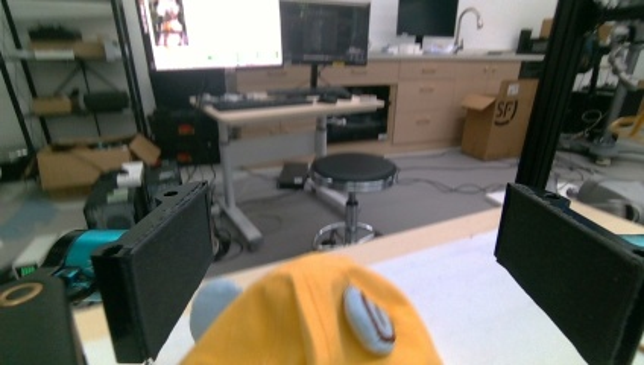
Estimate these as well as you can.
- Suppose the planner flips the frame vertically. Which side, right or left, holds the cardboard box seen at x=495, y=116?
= right
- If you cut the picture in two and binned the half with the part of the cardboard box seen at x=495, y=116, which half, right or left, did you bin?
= right
